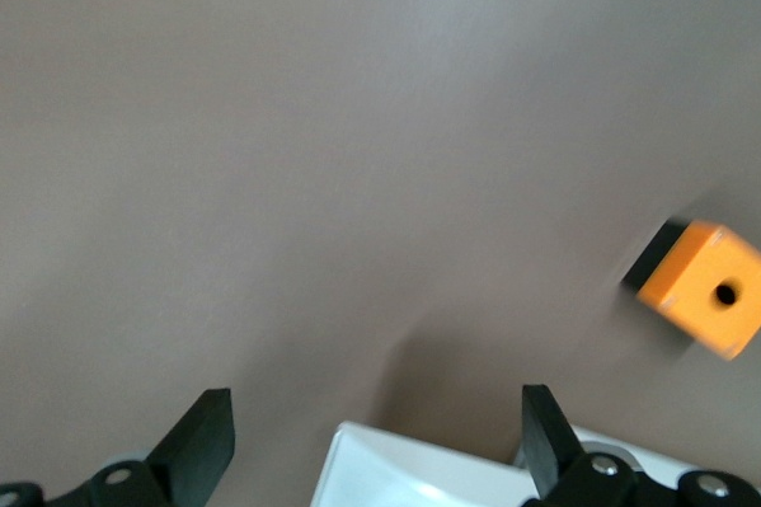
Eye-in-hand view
So is the orange box near (x=699, y=272) left of the fingers, or right of them? -> Relative to the end effector, the orange box near (x=699, y=272) falls on the right.
fingertips to the orange box near (x=699, y=272), forward component along the tool axis only? -> Moving straight along its axis, the tool tip reaches the level of the orange box near (x=699, y=272) after 19.9 cm.
